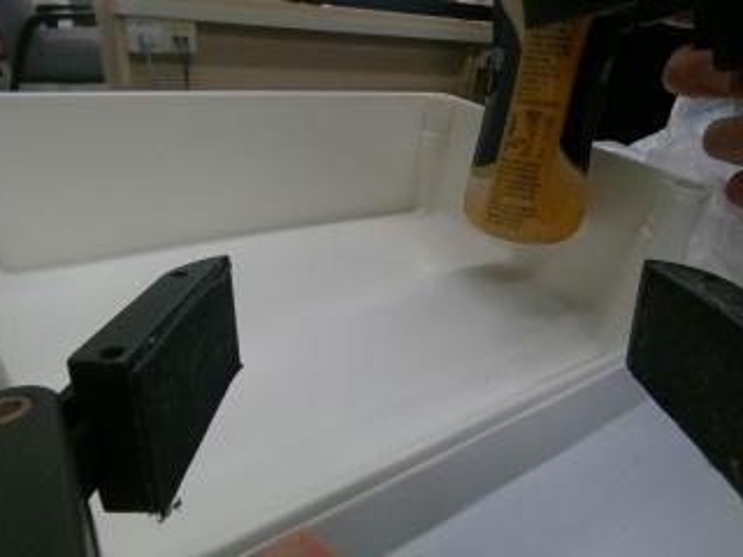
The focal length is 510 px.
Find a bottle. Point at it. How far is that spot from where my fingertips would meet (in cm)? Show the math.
Where the fingertips would meet: pixel (426, 312), depth ≈ 11.4 cm
Bottle: pixel (551, 61), depth ≈ 21.3 cm
Ahead = object depth - fingertip depth = 21.3 - 11.4 = 9.9 cm
Right of the fingertips ≈ 6.2 cm
Down from the fingertips ≈ -10.0 cm
Distance = √(ahead² + right² + down²) = √(9.9² + 6.2² + (-10.0)²) = 15.4 cm
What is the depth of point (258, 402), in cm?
19.5
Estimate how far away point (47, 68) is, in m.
2.547
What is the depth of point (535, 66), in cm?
21.5
